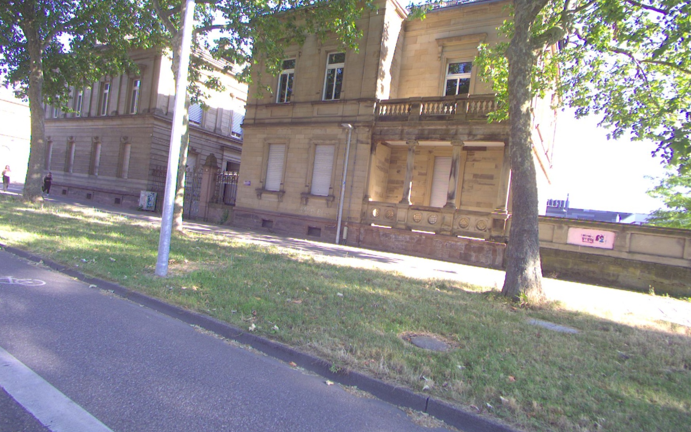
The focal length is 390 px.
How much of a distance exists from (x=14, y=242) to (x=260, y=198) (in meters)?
10.2

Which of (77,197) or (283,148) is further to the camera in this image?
(77,197)

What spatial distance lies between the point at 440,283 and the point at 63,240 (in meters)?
8.76

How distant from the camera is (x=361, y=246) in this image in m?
14.9

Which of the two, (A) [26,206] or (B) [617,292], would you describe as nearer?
(B) [617,292]

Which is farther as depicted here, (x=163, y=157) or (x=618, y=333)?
(x=163, y=157)

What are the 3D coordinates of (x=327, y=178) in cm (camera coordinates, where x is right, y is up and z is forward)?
(-74, 151, 1616)

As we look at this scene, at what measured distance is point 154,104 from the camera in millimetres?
22393

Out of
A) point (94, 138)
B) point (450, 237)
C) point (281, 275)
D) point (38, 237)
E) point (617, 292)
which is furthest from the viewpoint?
point (94, 138)

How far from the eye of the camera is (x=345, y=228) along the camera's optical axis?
15.2 metres

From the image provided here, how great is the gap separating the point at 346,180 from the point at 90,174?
20079mm

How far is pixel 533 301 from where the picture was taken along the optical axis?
6875 millimetres

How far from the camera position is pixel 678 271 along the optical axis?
10446 millimetres

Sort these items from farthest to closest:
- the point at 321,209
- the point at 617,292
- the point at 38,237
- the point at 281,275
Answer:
the point at 321,209, the point at 617,292, the point at 38,237, the point at 281,275

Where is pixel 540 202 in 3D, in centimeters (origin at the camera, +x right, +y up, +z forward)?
(358, 23, 723)

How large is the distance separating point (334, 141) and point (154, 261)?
33.3ft

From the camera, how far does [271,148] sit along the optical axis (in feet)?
58.5

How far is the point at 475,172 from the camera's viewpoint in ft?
48.8

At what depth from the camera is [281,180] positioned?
56.4ft

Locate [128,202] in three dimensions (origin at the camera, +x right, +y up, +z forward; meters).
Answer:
(-13.01, 0.78, 23.05)

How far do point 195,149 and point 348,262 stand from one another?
18.3m

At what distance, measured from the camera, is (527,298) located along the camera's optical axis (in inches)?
272

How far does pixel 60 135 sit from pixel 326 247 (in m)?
25.8
